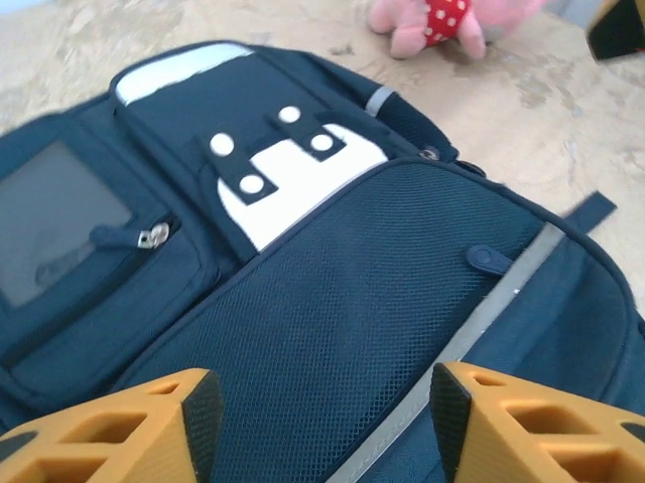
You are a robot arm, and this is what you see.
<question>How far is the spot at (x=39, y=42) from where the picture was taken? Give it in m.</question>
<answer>Roughly 0.405 m from the viewpoint.</answer>
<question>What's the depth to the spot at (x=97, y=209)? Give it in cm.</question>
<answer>Looks like 23.0 cm.</answer>
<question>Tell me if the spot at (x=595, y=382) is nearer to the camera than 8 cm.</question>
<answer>No</answer>
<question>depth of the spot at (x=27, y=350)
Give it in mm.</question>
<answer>191 mm or so.</answer>
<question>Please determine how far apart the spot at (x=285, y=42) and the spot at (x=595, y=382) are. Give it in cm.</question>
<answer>43.7 cm or so.</answer>
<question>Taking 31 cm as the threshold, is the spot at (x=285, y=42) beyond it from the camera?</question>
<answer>Yes</answer>
